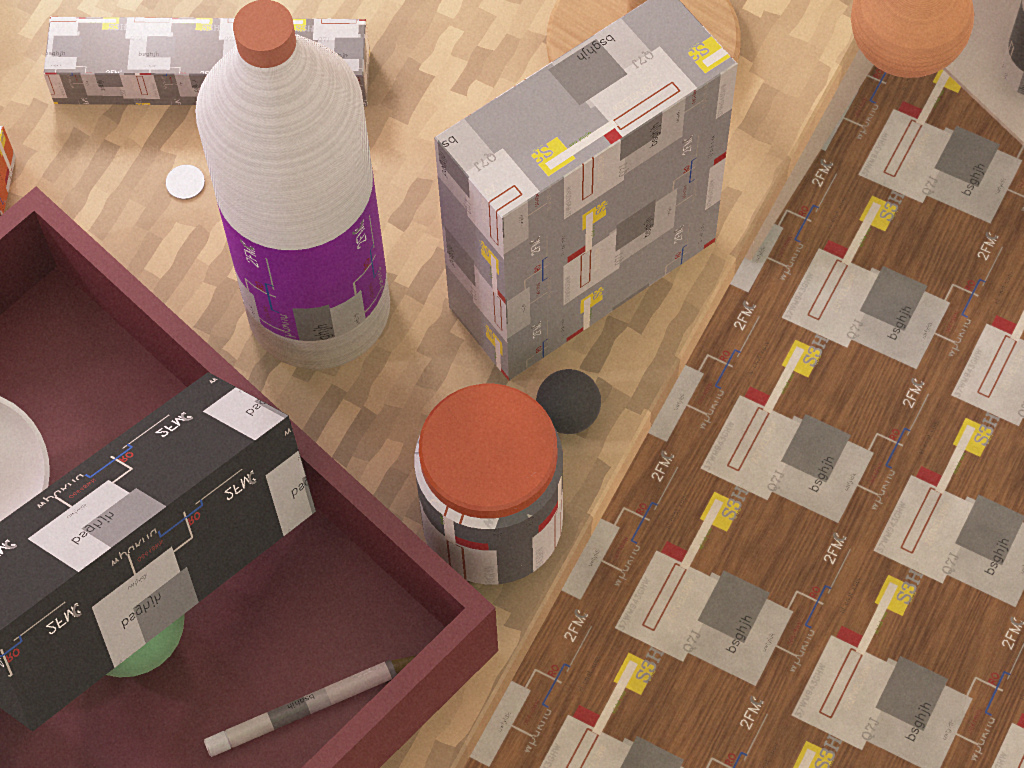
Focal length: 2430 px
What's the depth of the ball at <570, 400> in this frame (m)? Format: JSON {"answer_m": 1.42}
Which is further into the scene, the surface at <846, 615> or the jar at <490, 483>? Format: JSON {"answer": "surface at <846, 615>"}
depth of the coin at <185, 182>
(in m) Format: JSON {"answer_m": 1.52}
